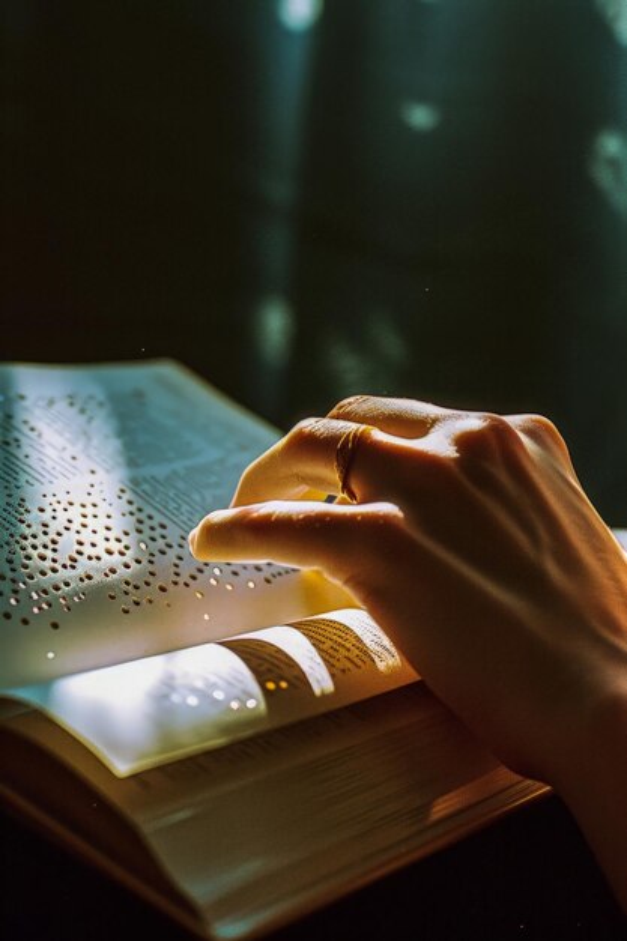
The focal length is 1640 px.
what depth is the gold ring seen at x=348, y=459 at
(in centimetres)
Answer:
44.2
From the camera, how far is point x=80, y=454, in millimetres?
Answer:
509
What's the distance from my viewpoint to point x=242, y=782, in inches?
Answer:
14.3
